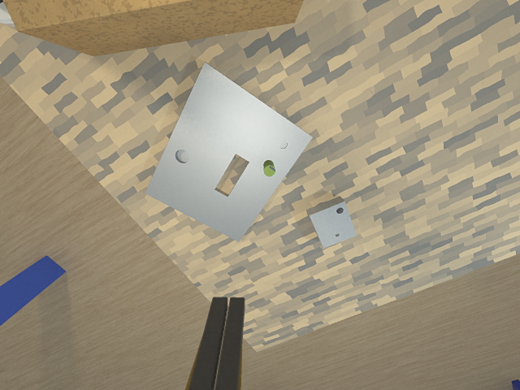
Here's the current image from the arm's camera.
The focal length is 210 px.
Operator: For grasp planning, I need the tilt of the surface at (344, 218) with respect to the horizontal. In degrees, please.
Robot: approximately 0 degrees
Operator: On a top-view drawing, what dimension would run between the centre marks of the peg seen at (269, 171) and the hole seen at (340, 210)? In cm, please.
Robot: approximately 12.6 cm
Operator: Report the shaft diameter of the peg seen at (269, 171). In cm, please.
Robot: approximately 1.5 cm
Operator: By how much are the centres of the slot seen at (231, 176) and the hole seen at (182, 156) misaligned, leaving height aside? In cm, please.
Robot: approximately 7.3 cm
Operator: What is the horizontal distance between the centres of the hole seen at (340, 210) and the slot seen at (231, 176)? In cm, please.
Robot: approximately 16.8 cm
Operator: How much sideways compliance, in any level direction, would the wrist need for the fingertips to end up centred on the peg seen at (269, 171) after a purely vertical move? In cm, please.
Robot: approximately 3.2 cm
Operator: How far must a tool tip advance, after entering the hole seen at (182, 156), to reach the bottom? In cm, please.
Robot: approximately 0.8 cm
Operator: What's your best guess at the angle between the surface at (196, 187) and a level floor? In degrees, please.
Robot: approximately 0 degrees
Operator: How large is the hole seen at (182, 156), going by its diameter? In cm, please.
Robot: approximately 1.9 cm
